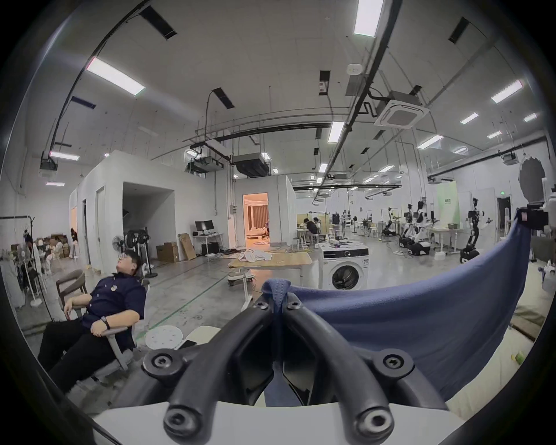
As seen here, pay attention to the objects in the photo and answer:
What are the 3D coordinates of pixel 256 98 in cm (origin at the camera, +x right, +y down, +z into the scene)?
(-76.2, -425.9, 455.4)

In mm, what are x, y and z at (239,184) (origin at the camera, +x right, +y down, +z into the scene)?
(-1778, -1715, 7167)

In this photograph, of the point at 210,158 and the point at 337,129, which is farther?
the point at 210,158

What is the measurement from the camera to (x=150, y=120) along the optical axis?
14.178 ft

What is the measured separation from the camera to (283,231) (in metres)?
6.962

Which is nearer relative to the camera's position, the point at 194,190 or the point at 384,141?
the point at 194,190

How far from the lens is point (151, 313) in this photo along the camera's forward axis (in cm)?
168.6

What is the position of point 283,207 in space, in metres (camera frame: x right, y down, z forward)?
(0.237, -0.639, 6.961)

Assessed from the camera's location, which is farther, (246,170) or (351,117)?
(246,170)

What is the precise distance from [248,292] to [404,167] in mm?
7619

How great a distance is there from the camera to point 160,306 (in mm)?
1908

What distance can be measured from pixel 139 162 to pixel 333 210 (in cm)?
858.5

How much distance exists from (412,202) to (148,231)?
1047.2cm

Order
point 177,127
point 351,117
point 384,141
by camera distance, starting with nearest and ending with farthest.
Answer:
point 351,117, point 177,127, point 384,141

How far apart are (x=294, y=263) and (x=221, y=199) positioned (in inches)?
218.84

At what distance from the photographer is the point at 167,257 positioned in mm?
4506

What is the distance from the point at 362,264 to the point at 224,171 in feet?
21.009

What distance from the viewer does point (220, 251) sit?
6.217 meters

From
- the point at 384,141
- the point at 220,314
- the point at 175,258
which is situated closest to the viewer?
the point at 220,314

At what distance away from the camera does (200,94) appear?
3.878 metres

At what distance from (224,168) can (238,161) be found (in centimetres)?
130.7

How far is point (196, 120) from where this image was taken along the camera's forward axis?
17.181ft

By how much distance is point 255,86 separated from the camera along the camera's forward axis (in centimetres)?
392.8
